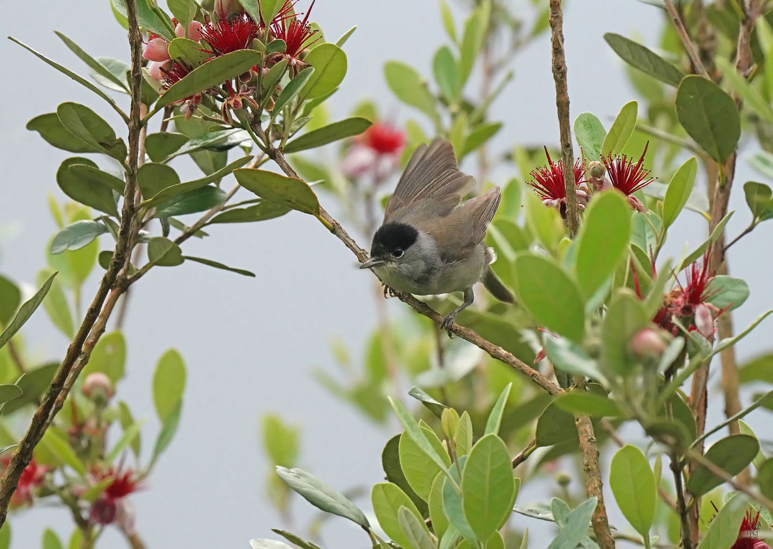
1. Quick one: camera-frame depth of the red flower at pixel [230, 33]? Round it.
About 59 cm
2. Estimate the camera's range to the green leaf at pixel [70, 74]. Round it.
About 55 cm
